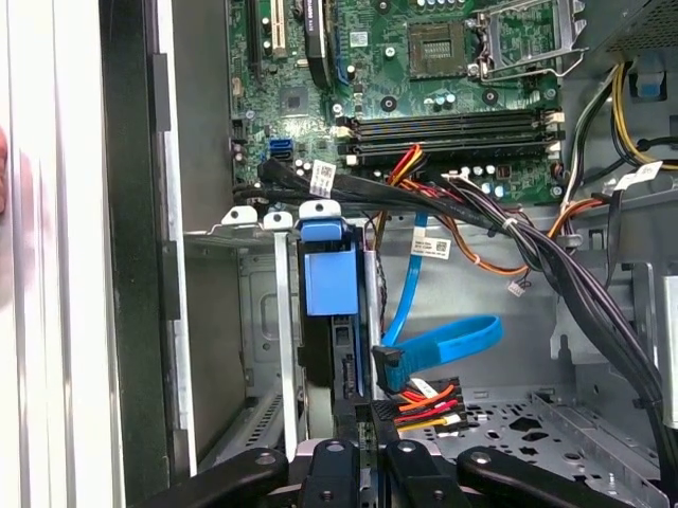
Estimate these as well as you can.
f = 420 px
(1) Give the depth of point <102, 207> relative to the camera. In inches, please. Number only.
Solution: 13.6
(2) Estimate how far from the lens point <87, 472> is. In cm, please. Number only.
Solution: 34.4
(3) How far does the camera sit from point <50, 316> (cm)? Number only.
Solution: 34.8
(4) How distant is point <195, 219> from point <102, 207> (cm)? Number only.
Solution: 19.4
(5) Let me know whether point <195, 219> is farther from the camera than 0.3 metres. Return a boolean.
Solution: false
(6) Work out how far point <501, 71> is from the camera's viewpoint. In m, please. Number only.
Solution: 0.306
